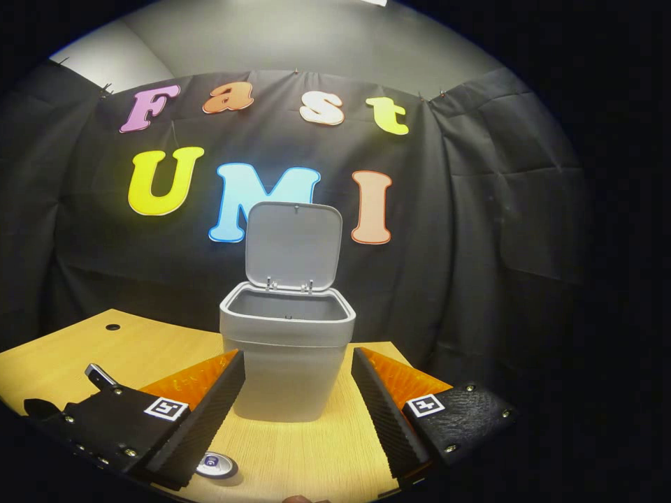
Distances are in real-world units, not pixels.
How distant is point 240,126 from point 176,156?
264mm

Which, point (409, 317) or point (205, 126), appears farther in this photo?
point (409, 317)

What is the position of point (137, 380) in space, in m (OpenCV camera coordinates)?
(-0.414, 0.325, 0.251)

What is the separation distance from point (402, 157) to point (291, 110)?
1.576 feet

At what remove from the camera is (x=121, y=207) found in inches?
19.93

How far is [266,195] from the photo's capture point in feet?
2.140

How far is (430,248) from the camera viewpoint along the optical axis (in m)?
0.827

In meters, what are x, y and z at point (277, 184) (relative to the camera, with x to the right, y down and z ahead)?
(-0.179, -0.245, 0.662)

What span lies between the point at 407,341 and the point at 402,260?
39.4 cm

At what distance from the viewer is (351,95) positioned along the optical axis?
739 mm

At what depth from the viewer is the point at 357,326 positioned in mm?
782

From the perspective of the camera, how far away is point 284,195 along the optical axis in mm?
667

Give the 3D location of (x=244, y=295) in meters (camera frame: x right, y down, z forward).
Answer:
(-0.177, 0.100, 0.403)

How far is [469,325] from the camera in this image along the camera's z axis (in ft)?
2.347

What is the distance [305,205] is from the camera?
1.348 ft

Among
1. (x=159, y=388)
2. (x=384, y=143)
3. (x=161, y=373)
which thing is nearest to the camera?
(x=159, y=388)

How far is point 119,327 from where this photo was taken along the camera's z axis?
16.35 inches

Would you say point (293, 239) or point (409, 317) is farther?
point (409, 317)

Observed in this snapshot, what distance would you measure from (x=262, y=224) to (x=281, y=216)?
3.9 centimetres

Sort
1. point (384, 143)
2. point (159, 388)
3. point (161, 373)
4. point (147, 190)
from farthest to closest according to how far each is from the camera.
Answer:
point (384, 143) > point (147, 190) > point (161, 373) > point (159, 388)

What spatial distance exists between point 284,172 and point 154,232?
1.654 feet

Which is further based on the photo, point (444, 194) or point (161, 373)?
point (444, 194)

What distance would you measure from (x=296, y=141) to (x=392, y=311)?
791 millimetres
